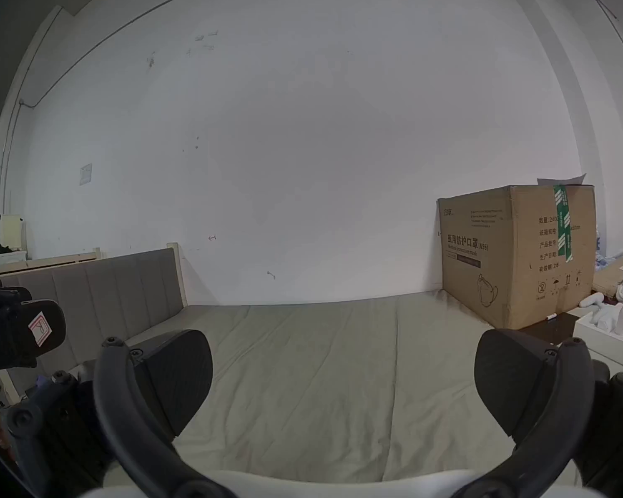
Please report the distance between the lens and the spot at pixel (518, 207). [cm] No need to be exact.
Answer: 52
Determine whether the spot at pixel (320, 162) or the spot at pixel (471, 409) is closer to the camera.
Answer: spot at pixel (471, 409)
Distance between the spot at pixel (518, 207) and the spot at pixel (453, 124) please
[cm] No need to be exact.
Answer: 80
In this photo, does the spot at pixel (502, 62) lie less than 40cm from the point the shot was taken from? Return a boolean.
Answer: false
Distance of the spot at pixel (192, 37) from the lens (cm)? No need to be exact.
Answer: 114
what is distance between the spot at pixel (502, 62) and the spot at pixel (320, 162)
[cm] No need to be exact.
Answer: 154
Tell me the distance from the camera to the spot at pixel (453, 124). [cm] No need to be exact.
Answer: 104
